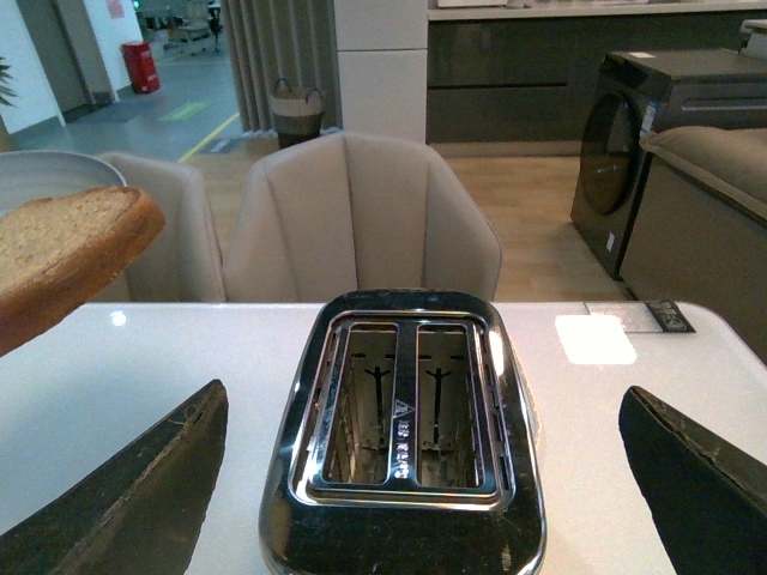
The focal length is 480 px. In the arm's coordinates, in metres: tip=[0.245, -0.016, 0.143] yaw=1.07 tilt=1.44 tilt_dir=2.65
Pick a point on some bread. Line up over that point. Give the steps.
Bread: at (62, 264)
Going straight down, the gripper lands: below the picture
Gap right in the picture ≈ -0.144 m
Gap up in the picture ≈ 0.096 m
Picture right, in the arm's axes = (cos(yaw), sin(yaw)) = (cos(1.07), sin(1.07)) = (0.480, 0.877)
Picture up, in the arm's axes = (-sin(yaw), cos(yaw)) = (-0.877, 0.480)
Move = gap right × picture right + gap up × picture up = -0.144 × (0.480, 0.877) + 0.096 × (-0.877, 0.480) = (-0.153, -0.080) m
Goal = tip + move = (0.245, -0.016) + (-0.153, -0.080) = (0.092, -0.096) m
Distance to move = √((-0.153)² + (-0.080)²) = 0.173 m
Lined up to begin with (within 0.02 m)? 0.173 ≥ 0.02, so no
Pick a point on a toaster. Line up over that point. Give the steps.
Toaster: at (403, 472)
Going straight down, the gripper lands: below the picture
Gap right in the picture ≈ -0.005 m
Gap up in the picture ≈ 0.065 m
Picture right, in the arm's axes = (cos(yaw), sin(yaw)) = (cos(1.07), sin(1.07)) = (0.480, 0.877)
Picture up, in the arm's axes = (-sin(yaw), cos(yaw)) = (-0.877, 0.480)
Move = gap right × picture right + gap up × picture up = -0.005 × (0.480, 0.877) + 0.065 × (-0.877, 0.480) = (-0.059, 0.027) m
Goal = tip + move = (0.245, -0.016) + (-0.059, 0.027) = (0.186, 0.011) m
Distance to move = √((-0.059)² + 0.027²) = 0.065 m
Lined up to begin with (within 0.02 m)? 0.065 ≥ 0.02, so no
